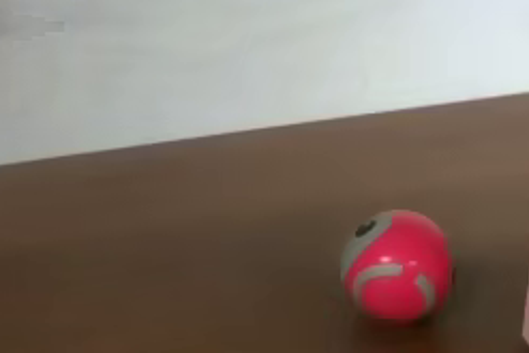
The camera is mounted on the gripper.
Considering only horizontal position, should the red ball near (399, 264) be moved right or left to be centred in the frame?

left

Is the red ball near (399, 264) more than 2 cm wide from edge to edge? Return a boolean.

true

